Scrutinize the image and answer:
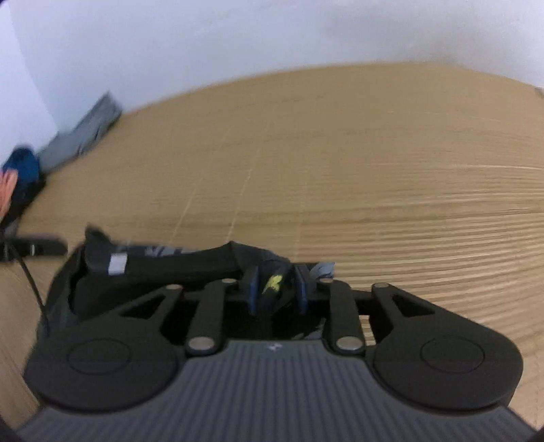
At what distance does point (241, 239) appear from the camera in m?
0.22

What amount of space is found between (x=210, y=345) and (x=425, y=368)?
0.182ft

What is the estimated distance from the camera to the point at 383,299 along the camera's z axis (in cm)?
8.0

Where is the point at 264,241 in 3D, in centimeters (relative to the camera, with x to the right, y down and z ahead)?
(-1.1, 1.1, 21.7)

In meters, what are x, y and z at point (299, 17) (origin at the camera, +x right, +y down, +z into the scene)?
(0.043, -0.413, 0.364)

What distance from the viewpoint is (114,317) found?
0.207 ft

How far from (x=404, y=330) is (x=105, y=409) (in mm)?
78

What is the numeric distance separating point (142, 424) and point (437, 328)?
0.08 m

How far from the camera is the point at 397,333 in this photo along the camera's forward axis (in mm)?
61

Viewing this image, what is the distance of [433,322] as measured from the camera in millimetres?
61

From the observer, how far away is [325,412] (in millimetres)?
41

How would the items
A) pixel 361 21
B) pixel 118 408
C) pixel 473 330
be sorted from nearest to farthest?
pixel 118 408
pixel 473 330
pixel 361 21

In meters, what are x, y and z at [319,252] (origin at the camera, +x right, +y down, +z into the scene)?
(0.033, 0.019, 0.196)

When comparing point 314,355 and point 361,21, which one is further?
point 361,21

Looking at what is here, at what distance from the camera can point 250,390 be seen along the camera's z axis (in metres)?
0.05

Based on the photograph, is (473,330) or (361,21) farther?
(361,21)

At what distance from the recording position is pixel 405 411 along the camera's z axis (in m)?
0.04

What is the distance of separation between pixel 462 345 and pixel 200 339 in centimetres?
7.4

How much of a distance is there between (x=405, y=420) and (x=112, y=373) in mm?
66

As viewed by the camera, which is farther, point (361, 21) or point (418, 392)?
point (361, 21)

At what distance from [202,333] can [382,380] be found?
5.0 cm

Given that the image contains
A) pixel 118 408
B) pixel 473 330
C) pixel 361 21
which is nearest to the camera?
pixel 118 408

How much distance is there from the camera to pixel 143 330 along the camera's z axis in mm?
61
